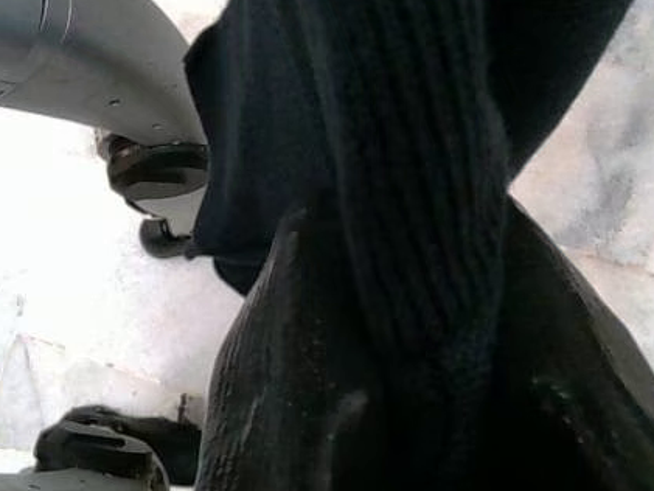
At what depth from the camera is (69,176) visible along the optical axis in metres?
0.832

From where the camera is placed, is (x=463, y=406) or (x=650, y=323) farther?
(x=650, y=323)

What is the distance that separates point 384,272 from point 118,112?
0.320 metres

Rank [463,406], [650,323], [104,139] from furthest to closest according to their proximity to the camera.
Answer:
1. [650,323]
2. [104,139]
3. [463,406]

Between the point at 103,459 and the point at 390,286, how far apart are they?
473 millimetres

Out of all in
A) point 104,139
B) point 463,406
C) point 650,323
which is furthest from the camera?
point 650,323

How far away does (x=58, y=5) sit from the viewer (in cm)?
27.2

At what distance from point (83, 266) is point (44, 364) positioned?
130 millimetres

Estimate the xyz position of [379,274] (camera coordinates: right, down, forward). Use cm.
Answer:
(0.5, 0.3, 6.1)

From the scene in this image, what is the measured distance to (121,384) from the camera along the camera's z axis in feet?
2.523

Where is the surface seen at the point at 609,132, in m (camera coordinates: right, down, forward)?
(0.381, -0.152, 0.835)

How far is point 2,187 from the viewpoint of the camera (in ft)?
2.739

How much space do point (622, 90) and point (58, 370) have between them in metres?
0.828

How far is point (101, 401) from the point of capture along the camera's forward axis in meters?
0.768

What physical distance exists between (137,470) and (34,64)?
33.1 cm

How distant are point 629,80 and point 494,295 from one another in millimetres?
918

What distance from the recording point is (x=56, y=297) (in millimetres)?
798

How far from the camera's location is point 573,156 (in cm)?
82.9

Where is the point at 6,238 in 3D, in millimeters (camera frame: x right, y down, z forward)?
(-419, -9, 819)

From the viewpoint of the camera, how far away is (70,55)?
28.9cm

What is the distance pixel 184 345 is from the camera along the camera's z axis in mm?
773

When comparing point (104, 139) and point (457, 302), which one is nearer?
point (457, 302)
